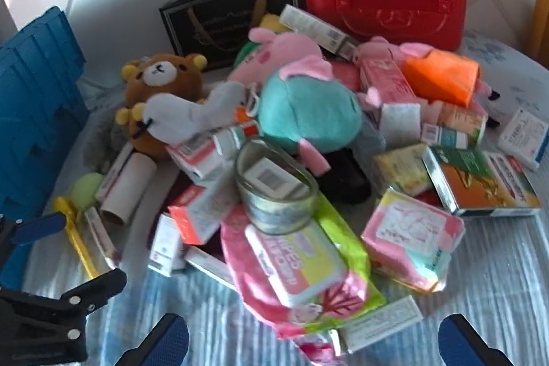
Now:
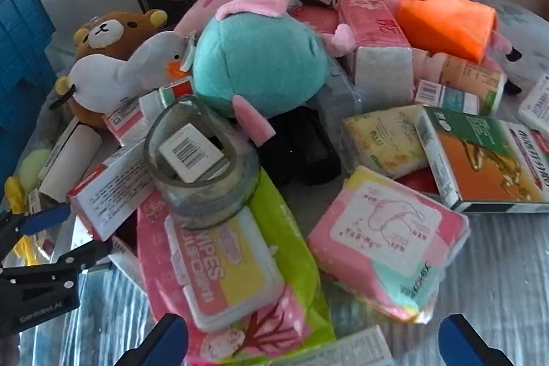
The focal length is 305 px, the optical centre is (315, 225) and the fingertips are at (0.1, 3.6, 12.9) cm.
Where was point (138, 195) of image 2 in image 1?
[224, 211]
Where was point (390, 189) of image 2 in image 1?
[411, 203]
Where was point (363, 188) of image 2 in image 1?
[394, 203]
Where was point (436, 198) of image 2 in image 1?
[441, 208]
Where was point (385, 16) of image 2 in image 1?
[398, 75]
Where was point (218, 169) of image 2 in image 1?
[300, 191]
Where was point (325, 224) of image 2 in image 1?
[371, 228]
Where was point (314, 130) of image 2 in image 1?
[351, 164]
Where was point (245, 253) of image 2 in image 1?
[318, 249]
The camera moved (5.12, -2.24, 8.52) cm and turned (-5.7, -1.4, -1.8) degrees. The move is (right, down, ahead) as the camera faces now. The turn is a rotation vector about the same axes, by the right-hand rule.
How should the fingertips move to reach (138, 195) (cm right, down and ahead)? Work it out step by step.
Match in image 1: (224, 211)
Lens distortion: too large to triangulate
Estimated depth ≈ 19.5 cm
Right of the camera ≈ -12.9 cm
Down from the camera ≈ -2.2 cm
From the fingertips = (right, down, depth) - fingertips = (-12.9, -2.2, 19.5) - (0.1, 3.6, 12.9) = (-13.0, -5.8, 6.6) cm
Between the fingers? no
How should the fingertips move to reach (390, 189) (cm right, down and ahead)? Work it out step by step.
Match in image 1: (411, 203)
Lens distortion: too large to triangulate
Estimated depth ≈ 18.6 cm
Right of the camera ≈ 4.7 cm
Down from the camera ≈ -2.3 cm
From the fingertips = (right, down, depth) - fingertips = (4.7, -2.3, 18.6) - (0.1, 3.6, 12.9) = (4.6, -5.9, 5.7) cm
Between the fingers? no
